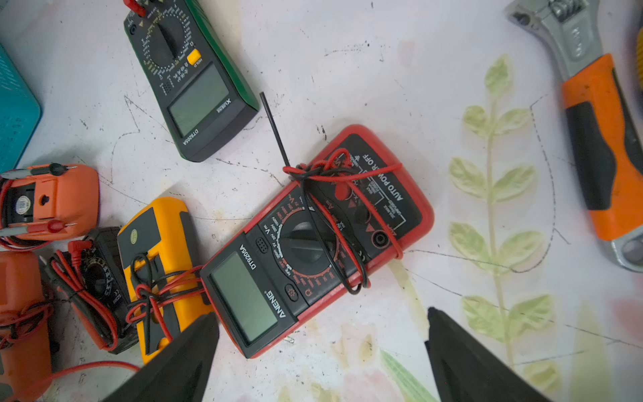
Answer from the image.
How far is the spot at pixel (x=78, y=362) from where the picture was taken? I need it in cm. 29 centimetres
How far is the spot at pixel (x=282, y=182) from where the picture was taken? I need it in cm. 21 centimetres
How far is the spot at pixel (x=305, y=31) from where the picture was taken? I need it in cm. 20 centimetres
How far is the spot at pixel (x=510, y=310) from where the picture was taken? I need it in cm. 16 centimetres
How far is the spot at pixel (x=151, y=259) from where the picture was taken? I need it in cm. 21 centimetres
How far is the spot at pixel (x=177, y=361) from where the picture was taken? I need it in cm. 7 centimetres
